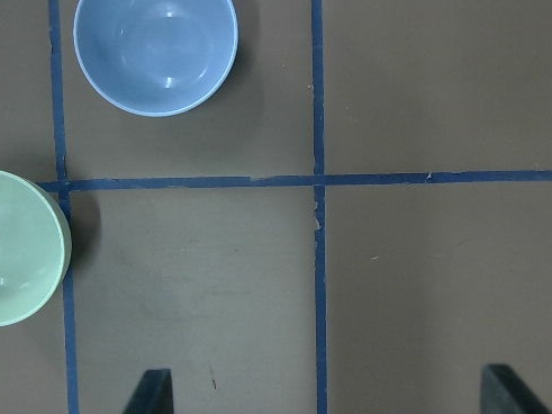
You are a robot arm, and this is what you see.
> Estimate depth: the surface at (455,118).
~47.1 centimeters
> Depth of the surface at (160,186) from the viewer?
~48.8 centimeters
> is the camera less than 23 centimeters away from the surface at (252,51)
nope
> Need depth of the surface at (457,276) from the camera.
~48.5 centimeters
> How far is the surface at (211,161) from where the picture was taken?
~48.4 centimeters
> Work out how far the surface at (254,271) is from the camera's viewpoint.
~49.2 centimeters
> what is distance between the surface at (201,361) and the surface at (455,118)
~32.9 centimeters
